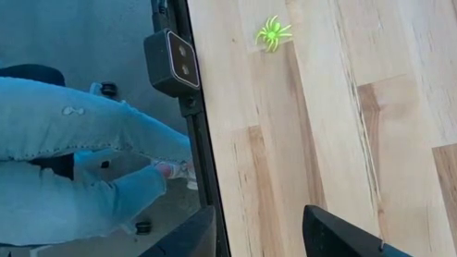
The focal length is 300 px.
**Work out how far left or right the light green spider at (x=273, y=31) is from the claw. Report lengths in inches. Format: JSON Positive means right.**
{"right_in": 1.0}

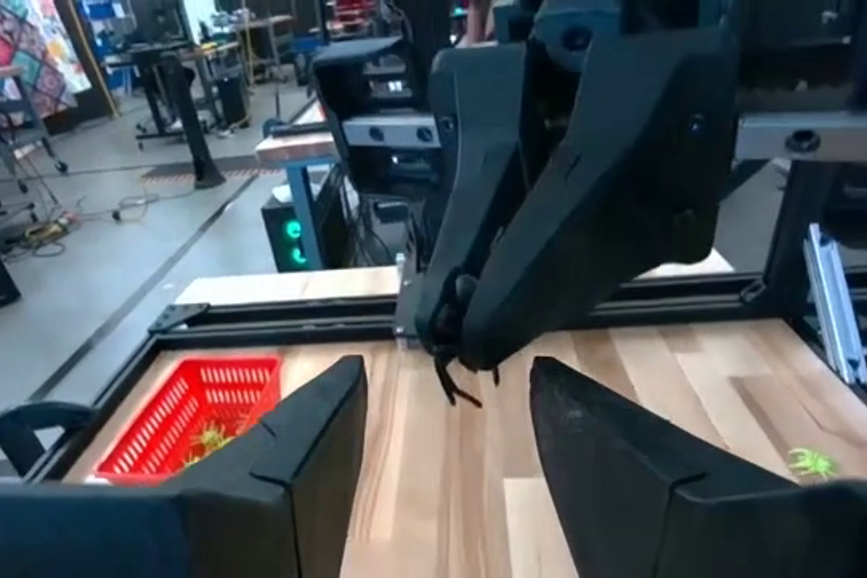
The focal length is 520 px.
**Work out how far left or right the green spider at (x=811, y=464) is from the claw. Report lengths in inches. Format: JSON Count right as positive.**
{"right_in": 12.0}

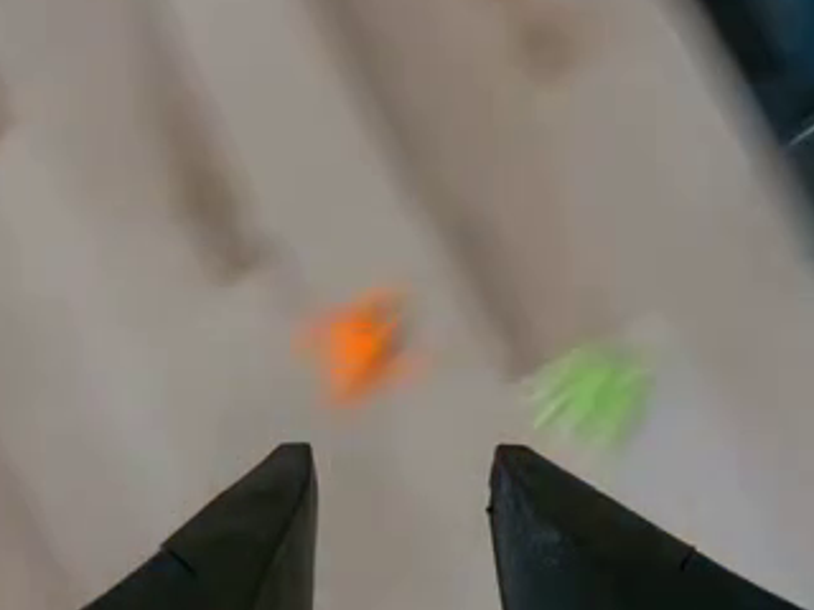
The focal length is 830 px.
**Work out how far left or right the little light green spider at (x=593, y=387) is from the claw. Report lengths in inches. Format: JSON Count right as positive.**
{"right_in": 2.3}

